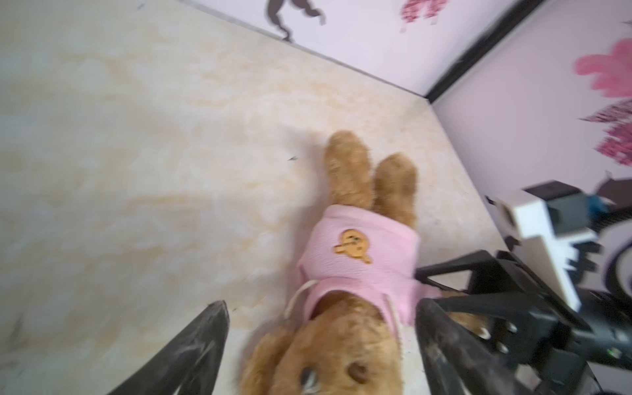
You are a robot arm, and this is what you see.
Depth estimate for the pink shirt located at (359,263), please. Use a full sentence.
The pink shirt located at (359,263) sits 220 mm from the camera.
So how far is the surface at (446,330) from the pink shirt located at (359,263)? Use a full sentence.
The vector from the surface at (446,330) to the pink shirt located at (359,263) has a length of 147 mm.
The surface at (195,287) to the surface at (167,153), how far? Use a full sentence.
The distance of the surface at (195,287) from the surface at (167,153) is about 146 mm.
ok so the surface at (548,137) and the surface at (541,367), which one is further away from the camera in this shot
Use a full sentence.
Of the two, the surface at (548,137) and the surface at (541,367), the farther is the surface at (548,137).
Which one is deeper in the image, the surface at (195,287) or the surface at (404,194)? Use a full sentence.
Given the surface at (404,194) and the surface at (195,287), the farther one from the lens is the surface at (404,194).
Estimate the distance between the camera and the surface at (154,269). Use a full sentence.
The distance between the lens and the surface at (154,269) is 204 mm.
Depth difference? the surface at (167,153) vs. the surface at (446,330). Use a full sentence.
The surface at (167,153) is farther from the camera than the surface at (446,330) by 182 mm.
